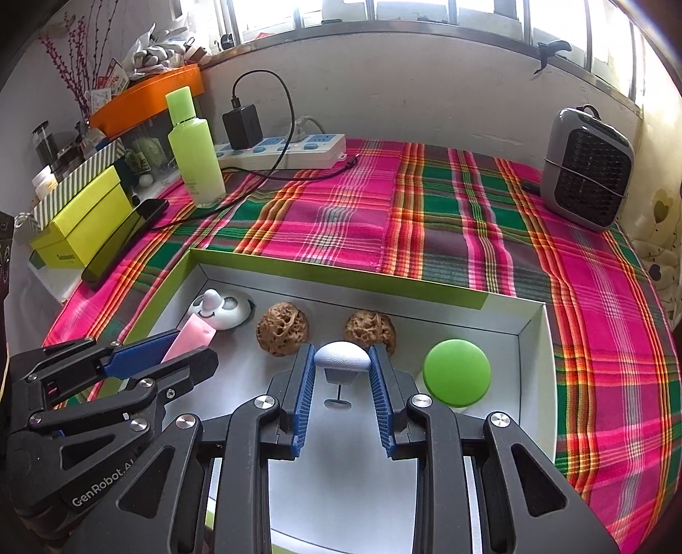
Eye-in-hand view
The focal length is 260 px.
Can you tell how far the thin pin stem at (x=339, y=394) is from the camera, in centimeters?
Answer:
Maybe 13.1 centimeters.
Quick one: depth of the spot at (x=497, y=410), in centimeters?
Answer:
11.3 centimeters.
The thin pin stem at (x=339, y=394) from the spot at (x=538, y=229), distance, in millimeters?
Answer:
That's roughly 245 millimeters.
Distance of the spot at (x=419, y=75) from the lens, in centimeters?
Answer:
Maybe 32.6 centimeters.
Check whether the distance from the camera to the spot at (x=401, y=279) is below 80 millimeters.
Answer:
Nope
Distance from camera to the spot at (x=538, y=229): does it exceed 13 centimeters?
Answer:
Yep
